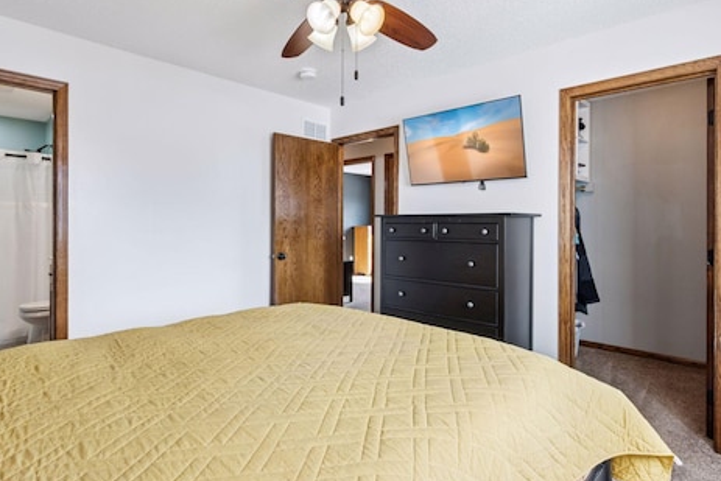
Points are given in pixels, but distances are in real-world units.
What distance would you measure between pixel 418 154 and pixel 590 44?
4.73 ft

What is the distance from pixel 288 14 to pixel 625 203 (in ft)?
11.4

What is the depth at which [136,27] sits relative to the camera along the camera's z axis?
8.40 ft

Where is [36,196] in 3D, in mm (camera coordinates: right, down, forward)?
(-3427, -468, 4259)

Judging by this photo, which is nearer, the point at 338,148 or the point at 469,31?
the point at 469,31

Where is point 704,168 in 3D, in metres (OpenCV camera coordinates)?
(2.88, -0.61, 3.54)

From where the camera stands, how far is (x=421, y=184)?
143 inches

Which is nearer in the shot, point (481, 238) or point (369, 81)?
point (481, 238)

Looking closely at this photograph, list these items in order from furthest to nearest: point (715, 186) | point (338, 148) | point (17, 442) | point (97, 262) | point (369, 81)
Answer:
point (338, 148) → point (369, 81) → point (97, 262) → point (715, 186) → point (17, 442)

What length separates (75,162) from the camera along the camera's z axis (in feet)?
9.01

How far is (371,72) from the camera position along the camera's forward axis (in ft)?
11.0

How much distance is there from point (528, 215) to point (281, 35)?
6.74 feet

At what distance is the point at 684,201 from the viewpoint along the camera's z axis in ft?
12.1

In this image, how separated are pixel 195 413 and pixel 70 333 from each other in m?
2.38

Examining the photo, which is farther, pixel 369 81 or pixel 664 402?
pixel 369 81

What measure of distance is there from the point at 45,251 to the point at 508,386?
4881 mm

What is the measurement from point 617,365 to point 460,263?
1915mm

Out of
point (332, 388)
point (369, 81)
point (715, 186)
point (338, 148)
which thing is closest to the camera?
point (332, 388)

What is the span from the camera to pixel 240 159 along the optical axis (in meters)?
3.65

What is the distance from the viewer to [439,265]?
3007mm

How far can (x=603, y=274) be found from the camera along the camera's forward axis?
13.5 feet

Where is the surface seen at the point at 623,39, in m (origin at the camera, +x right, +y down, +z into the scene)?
(1.63, -1.25, 2.57)

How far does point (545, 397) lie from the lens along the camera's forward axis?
3.94 ft
